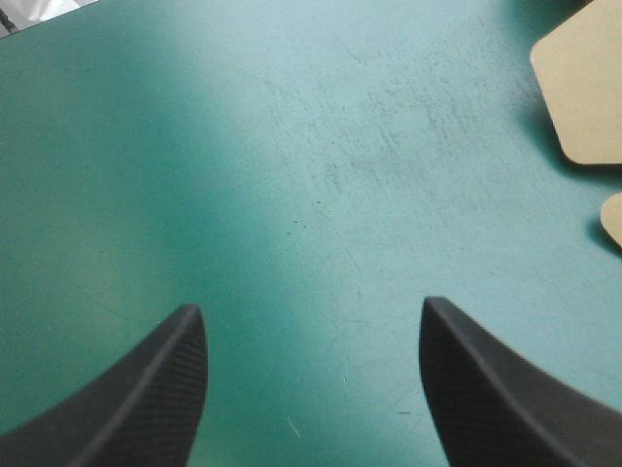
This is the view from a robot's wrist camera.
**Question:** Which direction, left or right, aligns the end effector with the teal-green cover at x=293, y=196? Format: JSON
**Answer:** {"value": "left"}

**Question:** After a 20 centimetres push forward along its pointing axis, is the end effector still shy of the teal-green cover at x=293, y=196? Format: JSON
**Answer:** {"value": true}

